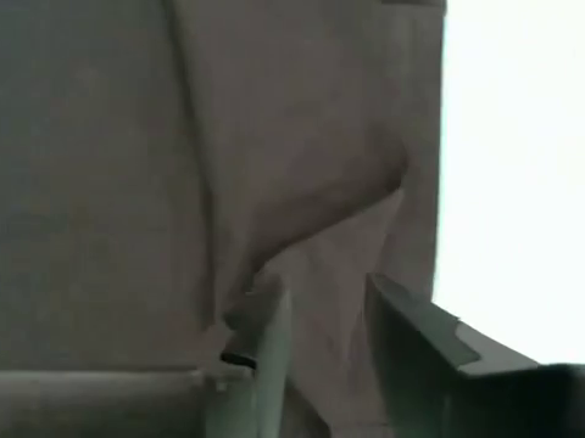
Within 0.04 m, is the end effector aimed at the towel near (308, 231)? Reply YES or NO.
YES

How far in the gripper's pointing direction does the towel near (308, 231) lie beyond the fingertips?
Around 0.088 m

